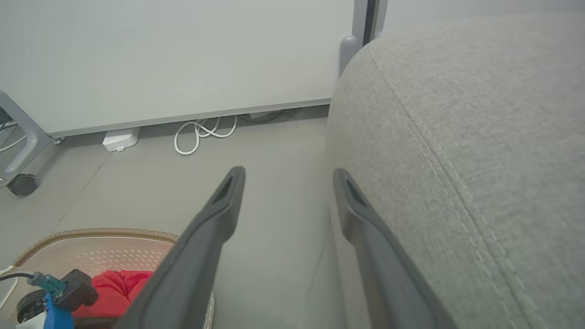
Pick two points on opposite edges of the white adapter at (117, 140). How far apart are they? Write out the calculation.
Physical size ≈ 10.5 cm
Endpoints: (102, 143), (137, 138)
Apparent size = sqrt((137 - 102)^2 + (143 - 138)^2) = 35 px
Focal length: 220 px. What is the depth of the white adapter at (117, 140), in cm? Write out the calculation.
Depth = focal length * physical size / apparent size = 220 * 10.5 / 35 = 66.0 cm
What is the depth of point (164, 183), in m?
0.596
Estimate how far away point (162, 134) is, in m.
0.741
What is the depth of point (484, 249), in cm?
9.1
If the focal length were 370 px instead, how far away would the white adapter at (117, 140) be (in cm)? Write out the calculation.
Depth = focal length * physical size / apparent size = 370 * 10.5 / 35 = 111.0 cm
